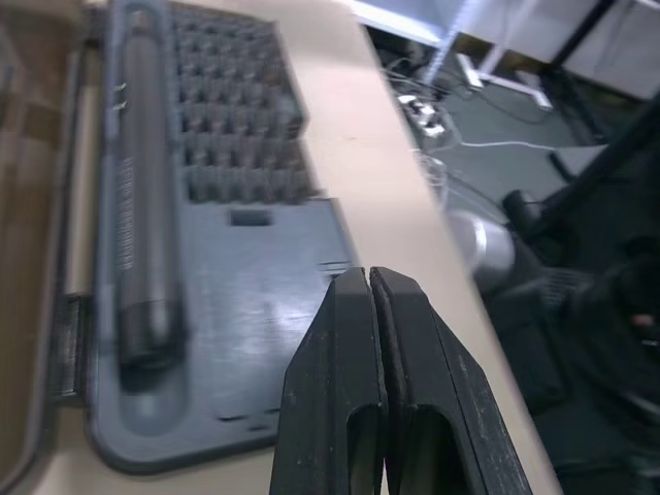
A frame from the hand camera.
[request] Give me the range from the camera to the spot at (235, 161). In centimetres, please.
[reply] 15.3cm.
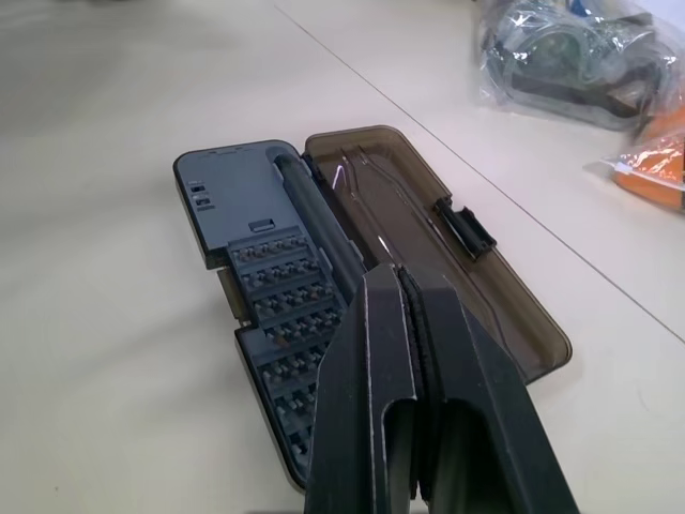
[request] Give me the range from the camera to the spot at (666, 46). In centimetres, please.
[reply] 40.9cm.
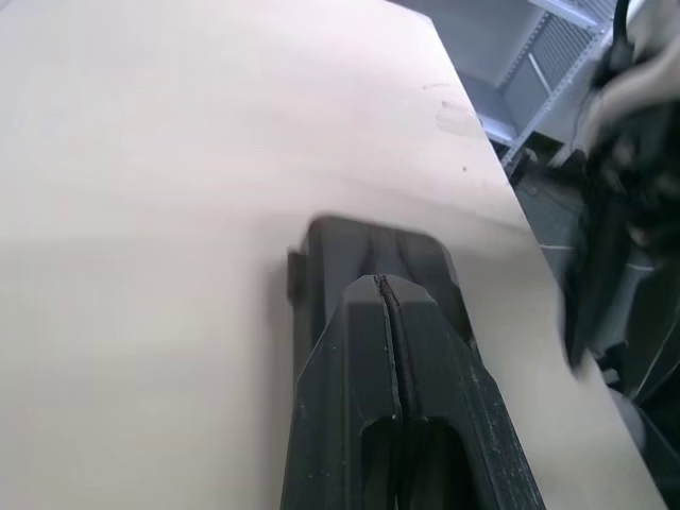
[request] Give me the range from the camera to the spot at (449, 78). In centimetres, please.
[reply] 45.8cm.
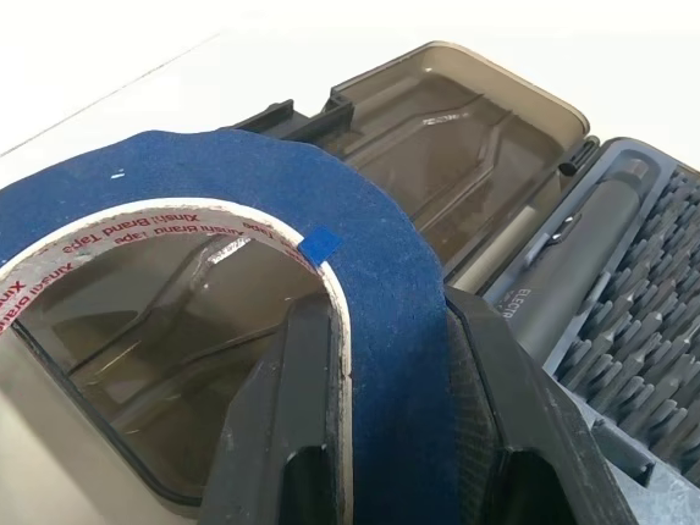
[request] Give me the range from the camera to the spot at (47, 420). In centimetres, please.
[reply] 10.1cm.
